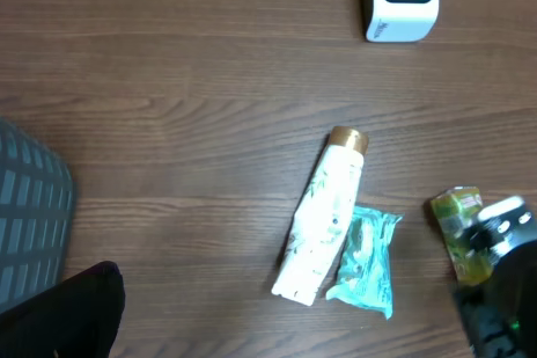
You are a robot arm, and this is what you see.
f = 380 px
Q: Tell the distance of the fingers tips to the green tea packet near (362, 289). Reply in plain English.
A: It measures 35.6 centimeters.
